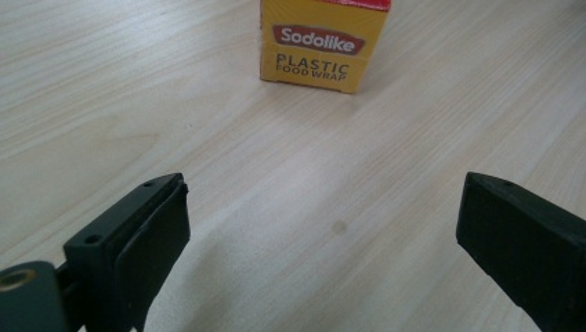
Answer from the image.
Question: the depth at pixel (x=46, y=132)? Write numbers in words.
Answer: fourteen centimetres

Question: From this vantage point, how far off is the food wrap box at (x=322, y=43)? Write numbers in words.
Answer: fourteen centimetres

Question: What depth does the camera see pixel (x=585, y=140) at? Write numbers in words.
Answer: seventeen centimetres

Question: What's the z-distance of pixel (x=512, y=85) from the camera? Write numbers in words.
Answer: eighteen centimetres

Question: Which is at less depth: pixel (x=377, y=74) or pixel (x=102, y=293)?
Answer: pixel (x=102, y=293)

